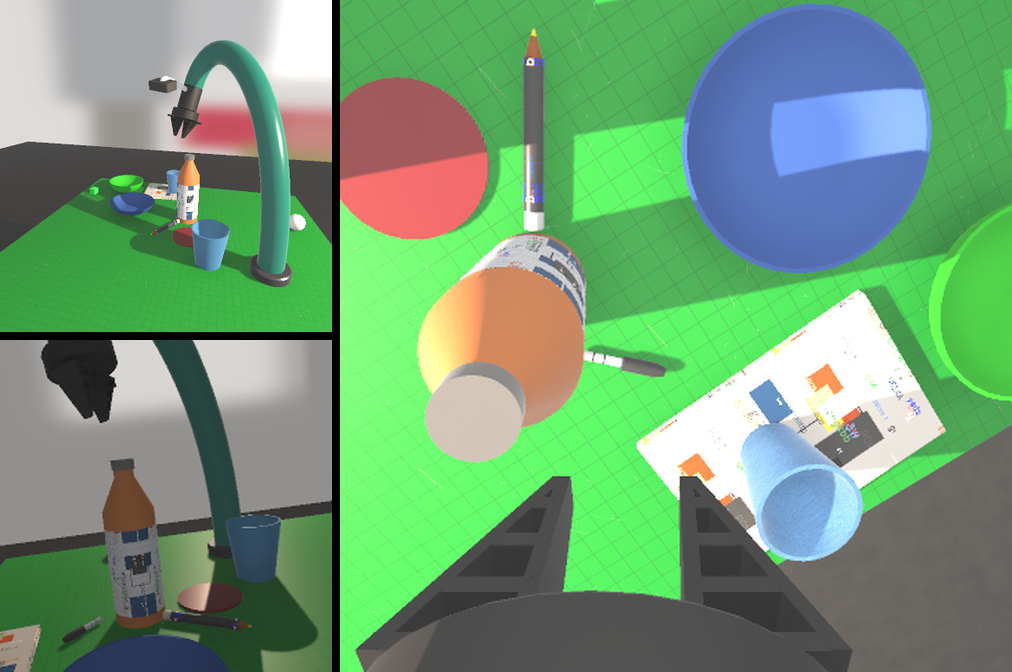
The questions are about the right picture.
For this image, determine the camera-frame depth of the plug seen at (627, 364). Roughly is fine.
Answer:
411 mm.
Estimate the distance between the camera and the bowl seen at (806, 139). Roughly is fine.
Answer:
391 mm, roughly.
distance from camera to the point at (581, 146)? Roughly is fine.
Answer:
I'd estimate 377 mm.
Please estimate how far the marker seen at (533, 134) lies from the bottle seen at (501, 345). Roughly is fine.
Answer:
My estimate is 190 mm.
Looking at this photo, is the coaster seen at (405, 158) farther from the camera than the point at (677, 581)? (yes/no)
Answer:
no
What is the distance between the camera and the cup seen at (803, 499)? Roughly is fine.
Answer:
422 mm or so.
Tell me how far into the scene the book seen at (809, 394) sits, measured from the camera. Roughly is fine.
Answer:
437 mm, roughly.
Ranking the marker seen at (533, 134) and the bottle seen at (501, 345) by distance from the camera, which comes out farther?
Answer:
The marker.
